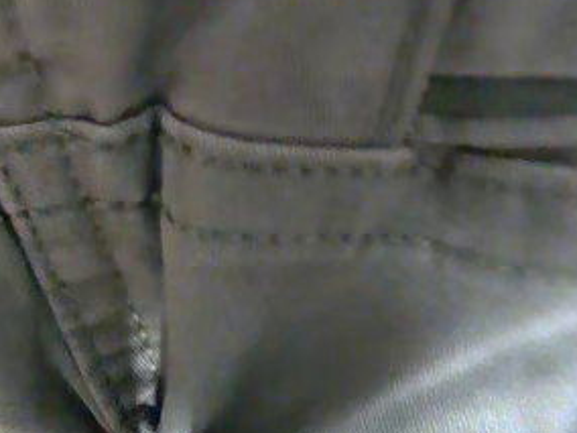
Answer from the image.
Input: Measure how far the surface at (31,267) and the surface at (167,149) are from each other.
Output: That's roughly 2.6 cm.
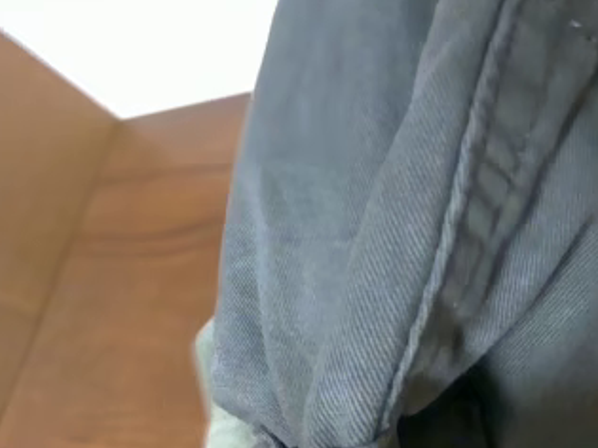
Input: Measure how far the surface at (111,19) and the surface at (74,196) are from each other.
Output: That's roughly 18.8 cm.
